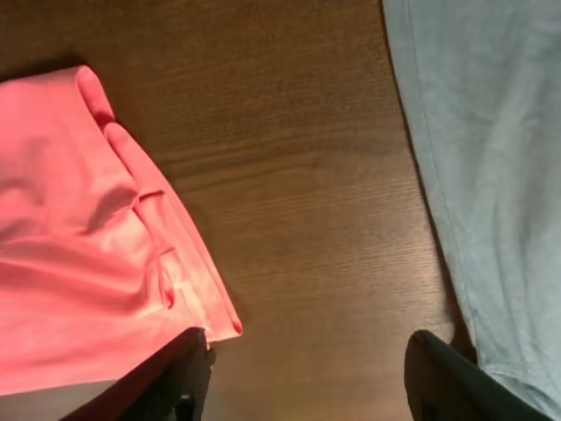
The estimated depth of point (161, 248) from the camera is 0.253 m.
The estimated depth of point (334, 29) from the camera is 0.203 m.
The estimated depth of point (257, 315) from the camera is 0.291 m.
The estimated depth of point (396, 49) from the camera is 0.201 m.
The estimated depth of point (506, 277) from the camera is 0.239 m.
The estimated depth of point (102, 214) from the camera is 0.241 m.
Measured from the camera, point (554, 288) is 0.233 m away.
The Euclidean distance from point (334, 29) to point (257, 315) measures 0.204 m.
